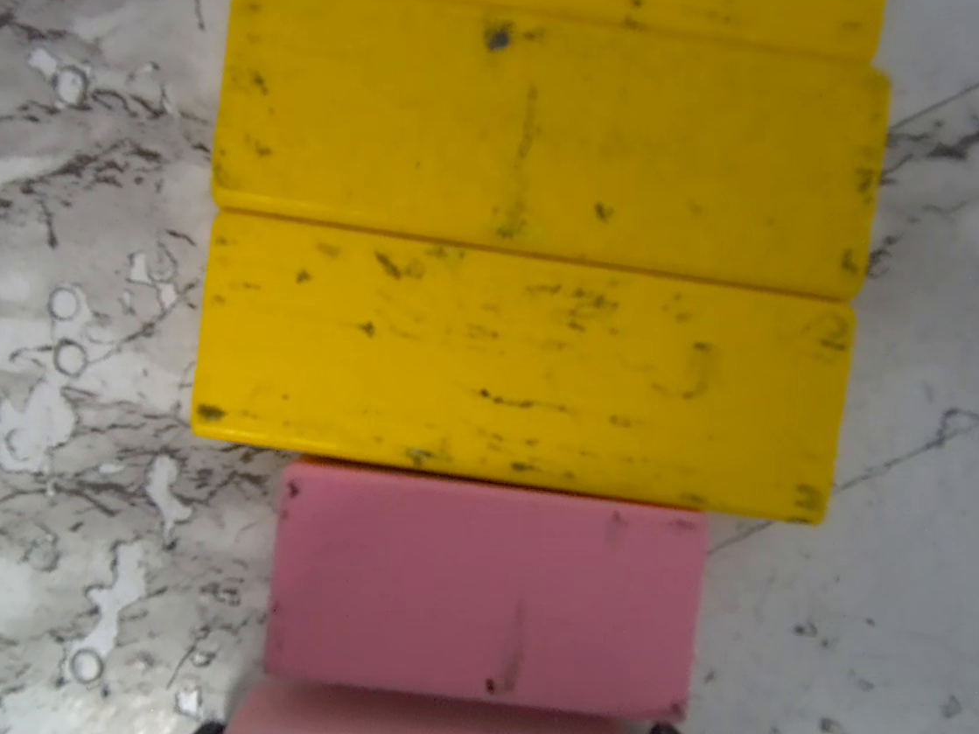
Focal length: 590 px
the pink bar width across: 0.028 meters
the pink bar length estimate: 0.059 meters
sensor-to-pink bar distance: 0.082 meters
